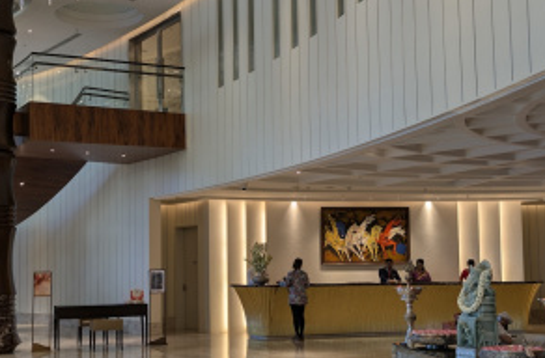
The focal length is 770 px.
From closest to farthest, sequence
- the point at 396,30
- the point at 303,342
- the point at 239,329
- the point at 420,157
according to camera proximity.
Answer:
1. the point at 396,30
2. the point at 420,157
3. the point at 303,342
4. the point at 239,329

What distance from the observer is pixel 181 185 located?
15.3 metres

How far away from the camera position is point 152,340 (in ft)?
46.5

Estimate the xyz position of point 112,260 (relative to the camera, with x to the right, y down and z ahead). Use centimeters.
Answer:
(-375, 191, 1784)

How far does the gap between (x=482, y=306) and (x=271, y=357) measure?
695 centimetres

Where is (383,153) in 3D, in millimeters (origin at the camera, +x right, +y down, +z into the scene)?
(1523, -341, 10961)

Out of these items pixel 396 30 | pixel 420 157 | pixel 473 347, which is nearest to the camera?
pixel 473 347

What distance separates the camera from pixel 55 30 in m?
17.5

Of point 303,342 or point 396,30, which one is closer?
point 396,30

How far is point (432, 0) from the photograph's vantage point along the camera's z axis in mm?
8398

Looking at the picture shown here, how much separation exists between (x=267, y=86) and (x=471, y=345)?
7.55 m

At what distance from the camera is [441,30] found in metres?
8.20

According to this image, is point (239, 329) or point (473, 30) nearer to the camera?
point (473, 30)

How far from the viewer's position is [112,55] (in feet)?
60.4

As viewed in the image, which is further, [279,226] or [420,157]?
[279,226]

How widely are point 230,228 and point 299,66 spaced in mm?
6539

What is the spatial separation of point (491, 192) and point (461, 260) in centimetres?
215

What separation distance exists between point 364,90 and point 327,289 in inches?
267

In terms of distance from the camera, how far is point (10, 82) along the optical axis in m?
13.3

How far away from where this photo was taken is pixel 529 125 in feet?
30.9

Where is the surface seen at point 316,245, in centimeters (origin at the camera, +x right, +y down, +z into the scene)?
(100, 154, 1804)

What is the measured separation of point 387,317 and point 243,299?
10.1 feet

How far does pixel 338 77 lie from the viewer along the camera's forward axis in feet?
34.1
